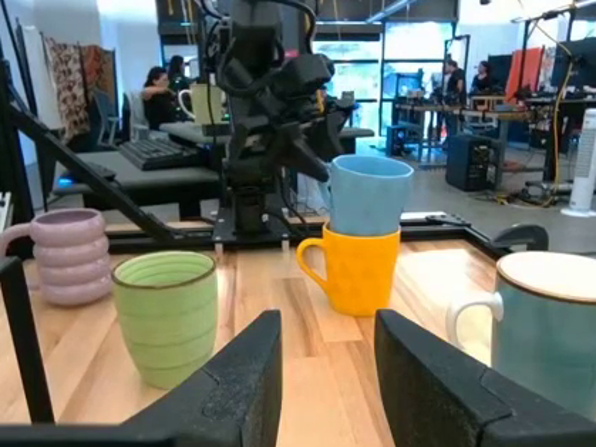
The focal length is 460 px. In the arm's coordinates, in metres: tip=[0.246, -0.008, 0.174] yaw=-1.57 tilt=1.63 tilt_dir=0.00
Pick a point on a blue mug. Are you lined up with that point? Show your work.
Blue mug: at (566, 301)
Going straight down, the gripper lands: below the image
Offset right in the image ≈ 0.171 m
Offset up in the image ≈ 0.178 m
Image right, in the arm's axes = (cos(yaw), sin(yaw)) = (cos(-1.57), sin(-1.57)) = (0.001, -1.000)
Image up, in the arm's axes = (-sin(yaw), cos(yaw)) = (1.000, 0.001)
Move = offset right × image right + offset up × image up = 0.171 × (0.001, -1.000) + 0.178 × (1.000, 0.001) = (0.178, -0.171) m
Target = tip + move = (0.246, -0.008) + (0.178, -0.171) = (0.424, -0.179) m
Distance to move = √(0.178² + (-0.171)²) = 0.247 m
Lined up (within 0.02 m)? 0.247 ≥ 0.02, so no
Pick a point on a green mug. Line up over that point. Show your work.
Green mug: at (184, 330)
Going straight down, the gripper lands: below the image
Offset right in the image ≈ -0.097 m
Offset up in the image ≈ 0.245 m
Image right, in the arm's axes = (cos(yaw), sin(yaw)) = (cos(-1.57), sin(-1.57)) = (0.001, -1.000)
Image up, in the arm's axes = (-sin(yaw), cos(yaw)) = (1.000, 0.001)
Move = offset right × image right + offset up × image up = -0.097 × (0.001, -1.000) + 0.245 × (1.000, 0.001) = (0.245, 0.097) m
Target = tip + move = (0.246, -0.008) + (0.245, 0.097) = (0.491, 0.089) m
Distance to move = √(0.245² + 0.097²) = 0.264 m
Already lined up (within 0.02 m)? 0.264 ≥ 0.02, so no
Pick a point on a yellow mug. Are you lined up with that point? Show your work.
Yellow mug: at (360, 256)
Going straight down, the gripper lands: below the image
Offset right in the image ≈ 0.068 m
Offset up in the image ≈ 0.383 m
Image right, in the arm's axes = (cos(yaw), sin(yaw)) = (cos(-1.57), sin(-1.57)) = (0.001, -1.000)
Image up, in the arm's axes = (-sin(yaw), cos(yaw)) = (1.000, 0.001)
Move = offset right × image right + offset up × image up = 0.068 × (0.001, -1.000) + 0.383 × (1.000, 0.001) = (0.383, -0.068) m
Target = tip + move = (0.246, -0.008) + (0.383, -0.068) = (0.629, -0.076) m
Distance to move = √(0.383² + (-0.068)²) = 0.389 m
Lined up (within 0.02 m)? 0.389 ≥ 0.02, so no
